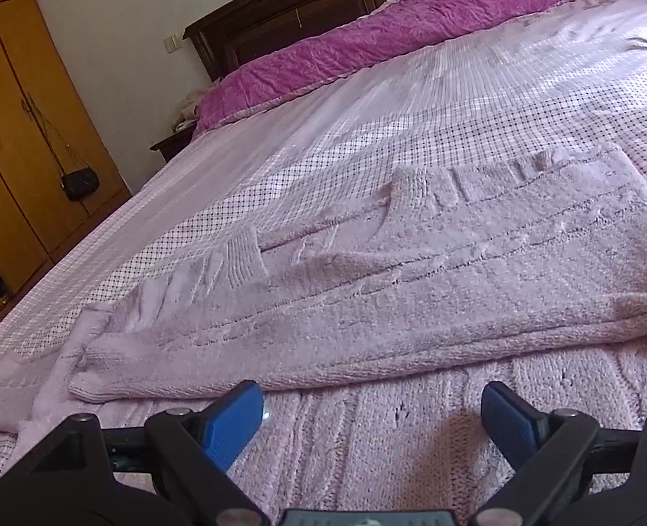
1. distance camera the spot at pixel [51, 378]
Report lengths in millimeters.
324 millimetres
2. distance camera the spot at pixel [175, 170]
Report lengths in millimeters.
1130 millimetres
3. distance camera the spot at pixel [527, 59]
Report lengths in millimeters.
682 millimetres
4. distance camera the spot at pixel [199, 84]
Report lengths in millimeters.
2217 millimetres
